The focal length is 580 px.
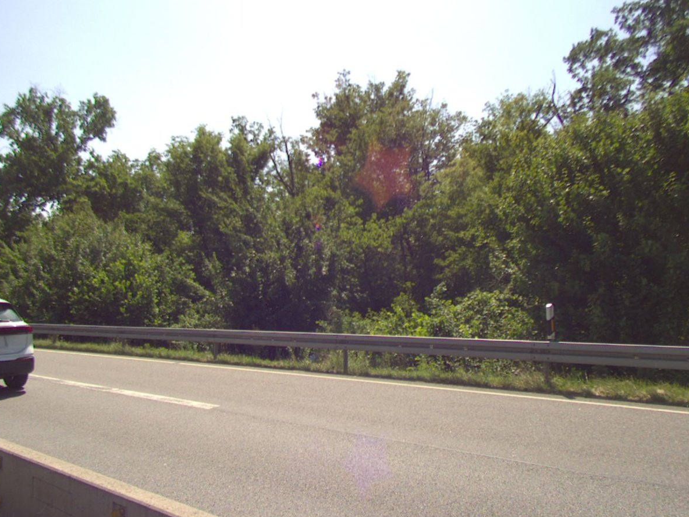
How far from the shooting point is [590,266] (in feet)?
38.4

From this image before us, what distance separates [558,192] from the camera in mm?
13445

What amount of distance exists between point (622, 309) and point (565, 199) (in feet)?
8.81

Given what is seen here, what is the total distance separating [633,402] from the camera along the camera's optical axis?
8.27 meters

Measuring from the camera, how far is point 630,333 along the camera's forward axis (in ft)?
36.4

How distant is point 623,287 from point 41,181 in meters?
42.2

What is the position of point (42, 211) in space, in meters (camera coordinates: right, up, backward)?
(-27.96, 4.29, -52.36)

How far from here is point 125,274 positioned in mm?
23459

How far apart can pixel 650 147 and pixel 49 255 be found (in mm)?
22390

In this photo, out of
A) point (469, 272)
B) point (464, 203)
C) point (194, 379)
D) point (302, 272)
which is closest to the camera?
point (194, 379)

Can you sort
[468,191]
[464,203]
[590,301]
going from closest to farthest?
[590,301] → [464,203] → [468,191]

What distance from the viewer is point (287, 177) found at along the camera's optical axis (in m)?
36.9

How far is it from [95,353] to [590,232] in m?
9.38

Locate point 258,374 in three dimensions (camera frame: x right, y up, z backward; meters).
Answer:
(-1.78, -2.31, -11.70)

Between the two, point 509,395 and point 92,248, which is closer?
point 509,395

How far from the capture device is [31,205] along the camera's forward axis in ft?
137

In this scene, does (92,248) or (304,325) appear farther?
(92,248)

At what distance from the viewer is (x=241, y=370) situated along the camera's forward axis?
12.5 meters

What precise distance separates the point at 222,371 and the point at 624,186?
29.6ft

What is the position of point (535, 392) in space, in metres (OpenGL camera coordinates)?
(2.96, -2.03, -9.14)

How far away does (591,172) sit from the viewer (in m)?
13.8

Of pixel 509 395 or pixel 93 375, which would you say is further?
pixel 509 395

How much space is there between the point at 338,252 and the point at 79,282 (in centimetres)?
1171
